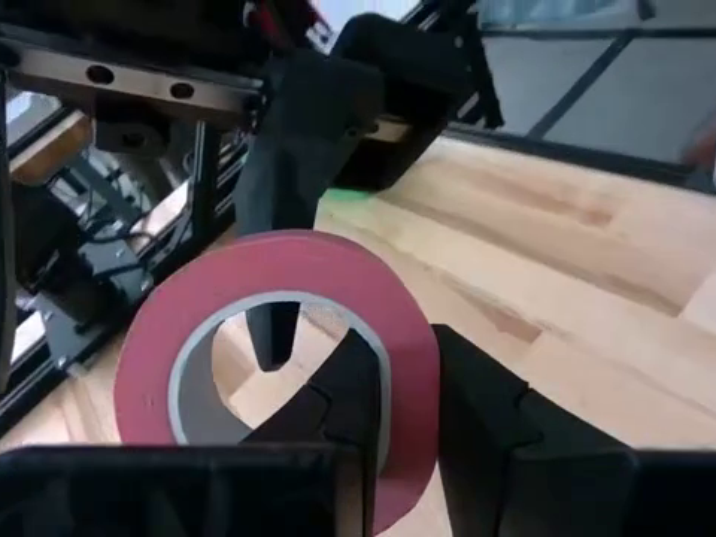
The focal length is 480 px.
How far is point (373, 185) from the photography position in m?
0.19

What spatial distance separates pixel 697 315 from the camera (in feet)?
0.88

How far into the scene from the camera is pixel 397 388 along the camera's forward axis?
8.6cm

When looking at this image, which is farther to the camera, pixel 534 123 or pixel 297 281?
pixel 534 123

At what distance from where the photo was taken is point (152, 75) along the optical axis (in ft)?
0.42

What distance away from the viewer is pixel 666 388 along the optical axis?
0.25 meters

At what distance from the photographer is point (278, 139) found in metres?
0.12

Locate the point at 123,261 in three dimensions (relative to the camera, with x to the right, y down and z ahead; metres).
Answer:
(-0.270, -0.008, 0.554)

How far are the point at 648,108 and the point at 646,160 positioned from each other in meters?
1.16

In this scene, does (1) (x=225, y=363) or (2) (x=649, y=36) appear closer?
(1) (x=225, y=363)

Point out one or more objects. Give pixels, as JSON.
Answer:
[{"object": "roll", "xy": [279, 367]}]

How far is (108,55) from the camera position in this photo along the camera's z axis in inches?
4.83

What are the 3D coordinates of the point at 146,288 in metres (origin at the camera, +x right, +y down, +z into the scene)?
(-0.225, 0.022, 0.515)

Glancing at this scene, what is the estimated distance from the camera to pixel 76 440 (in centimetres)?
42.8

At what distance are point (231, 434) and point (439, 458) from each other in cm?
4.2

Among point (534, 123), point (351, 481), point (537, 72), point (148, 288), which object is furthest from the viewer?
point (537, 72)

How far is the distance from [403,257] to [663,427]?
0.22 m

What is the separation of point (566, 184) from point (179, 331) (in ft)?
1.17
